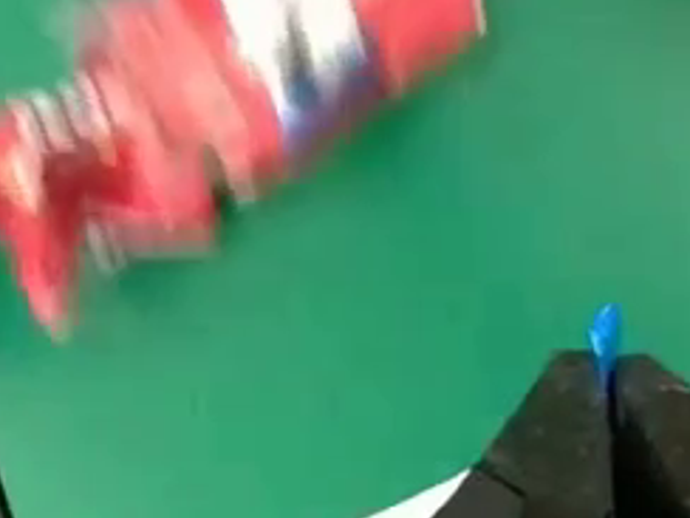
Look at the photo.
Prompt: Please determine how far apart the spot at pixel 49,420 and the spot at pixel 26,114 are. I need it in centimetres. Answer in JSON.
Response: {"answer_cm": 8.4}

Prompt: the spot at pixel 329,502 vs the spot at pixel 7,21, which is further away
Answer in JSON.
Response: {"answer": "spot at pixel 7,21"}

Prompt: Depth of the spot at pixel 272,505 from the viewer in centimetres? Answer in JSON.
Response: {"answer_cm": 24.3}

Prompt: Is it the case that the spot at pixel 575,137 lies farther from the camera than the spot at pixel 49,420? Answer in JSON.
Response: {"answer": false}

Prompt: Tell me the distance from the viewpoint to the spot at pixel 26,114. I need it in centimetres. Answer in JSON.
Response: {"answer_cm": 25.4}

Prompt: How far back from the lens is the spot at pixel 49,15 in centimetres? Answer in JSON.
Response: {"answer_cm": 29.5}

